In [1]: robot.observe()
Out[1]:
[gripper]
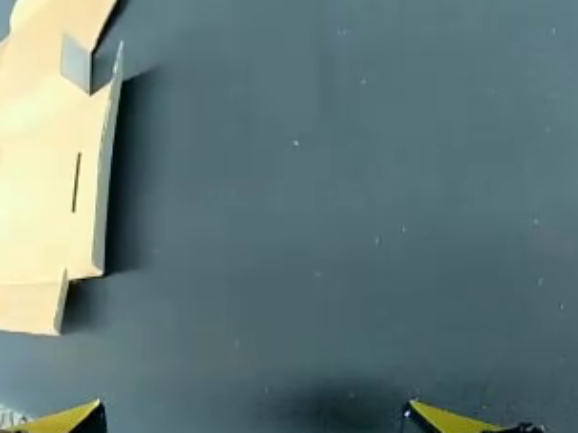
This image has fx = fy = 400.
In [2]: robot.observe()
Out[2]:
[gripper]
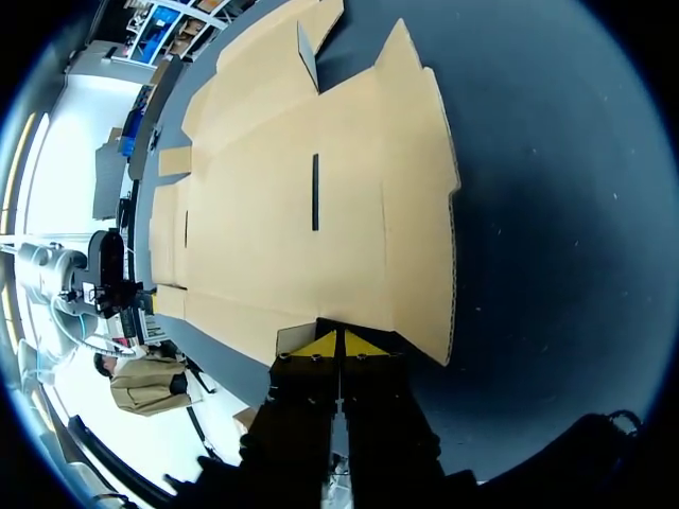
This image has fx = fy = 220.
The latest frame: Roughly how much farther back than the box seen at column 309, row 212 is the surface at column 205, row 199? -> 0.068 metres
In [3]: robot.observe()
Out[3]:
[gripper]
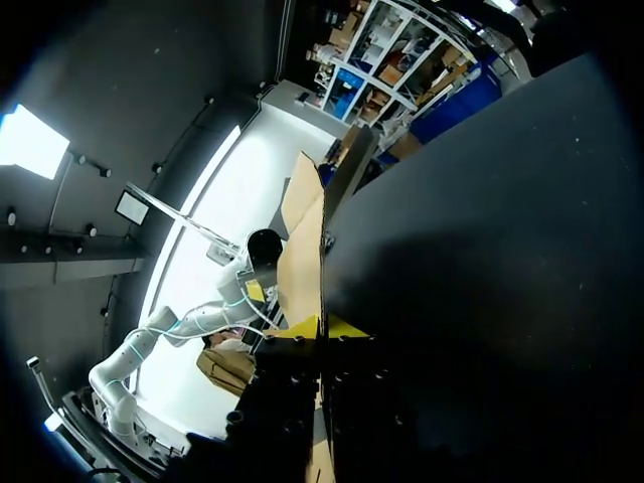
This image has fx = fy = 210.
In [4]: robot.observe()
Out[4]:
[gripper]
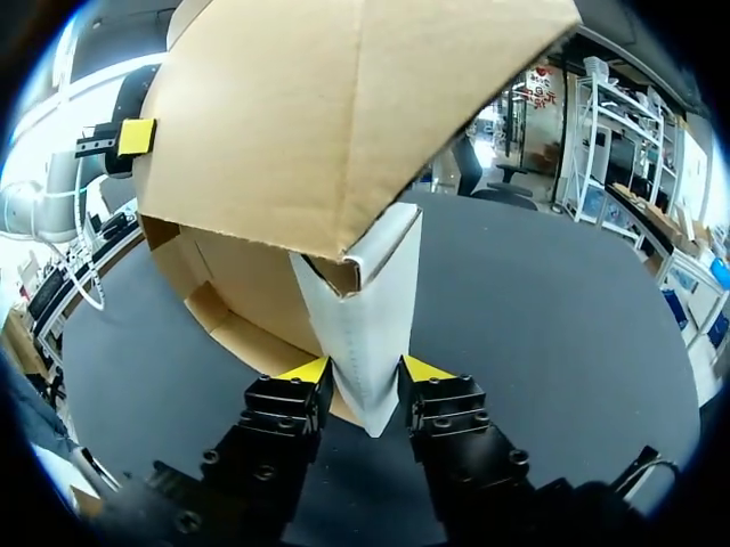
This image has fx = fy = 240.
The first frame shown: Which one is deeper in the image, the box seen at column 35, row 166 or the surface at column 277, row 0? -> the box seen at column 35, row 166
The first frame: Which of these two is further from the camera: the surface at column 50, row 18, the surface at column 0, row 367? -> the surface at column 50, row 18
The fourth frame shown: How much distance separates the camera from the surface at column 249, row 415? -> 0.066 metres
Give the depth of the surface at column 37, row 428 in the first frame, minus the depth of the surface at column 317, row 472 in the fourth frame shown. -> -0.036 metres
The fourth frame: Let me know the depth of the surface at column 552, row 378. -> 0.138 metres
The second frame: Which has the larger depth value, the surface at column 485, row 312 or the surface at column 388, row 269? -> the surface at column 388, row 269
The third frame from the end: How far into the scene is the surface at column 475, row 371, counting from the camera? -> 0.077 metres
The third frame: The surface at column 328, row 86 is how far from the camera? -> 2.495 metres
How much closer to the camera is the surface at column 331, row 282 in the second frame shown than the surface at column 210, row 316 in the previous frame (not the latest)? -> 0.358 metres
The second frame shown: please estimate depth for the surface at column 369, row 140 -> 0.102 metres
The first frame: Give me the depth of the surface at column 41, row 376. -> 0.238 metres
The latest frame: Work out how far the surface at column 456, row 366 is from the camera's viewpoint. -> 0.166 metres
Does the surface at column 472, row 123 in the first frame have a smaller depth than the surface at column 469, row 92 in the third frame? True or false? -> true
